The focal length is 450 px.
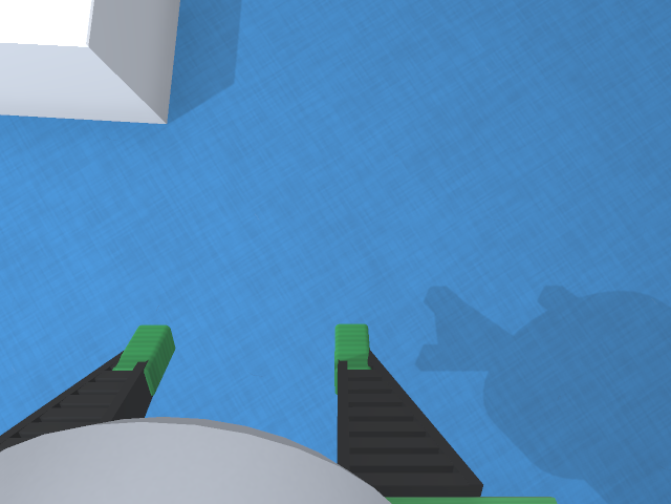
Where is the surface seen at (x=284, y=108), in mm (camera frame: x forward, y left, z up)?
(307, 35, 98)

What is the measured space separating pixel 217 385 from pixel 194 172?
14.2 centimetres

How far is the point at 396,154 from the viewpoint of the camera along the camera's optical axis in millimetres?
303

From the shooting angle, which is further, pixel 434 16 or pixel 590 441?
pixel 434 16

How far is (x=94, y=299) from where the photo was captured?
0.30 metres

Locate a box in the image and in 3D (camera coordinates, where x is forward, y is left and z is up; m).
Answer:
(87, 59), at (0.225, 0.124, 0.096)

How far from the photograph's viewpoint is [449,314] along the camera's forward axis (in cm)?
29.1

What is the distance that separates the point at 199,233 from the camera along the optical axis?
0.983 ft

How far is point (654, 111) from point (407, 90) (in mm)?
166

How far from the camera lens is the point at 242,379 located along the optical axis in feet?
0.95

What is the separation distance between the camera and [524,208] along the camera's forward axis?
297 mm

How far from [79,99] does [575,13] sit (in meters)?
0.33

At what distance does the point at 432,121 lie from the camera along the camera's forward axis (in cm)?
30.4

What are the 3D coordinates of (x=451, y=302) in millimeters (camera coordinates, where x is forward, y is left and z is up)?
(292, -75, -33)

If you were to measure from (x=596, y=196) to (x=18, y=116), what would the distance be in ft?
1.30

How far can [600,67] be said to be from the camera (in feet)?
1.00
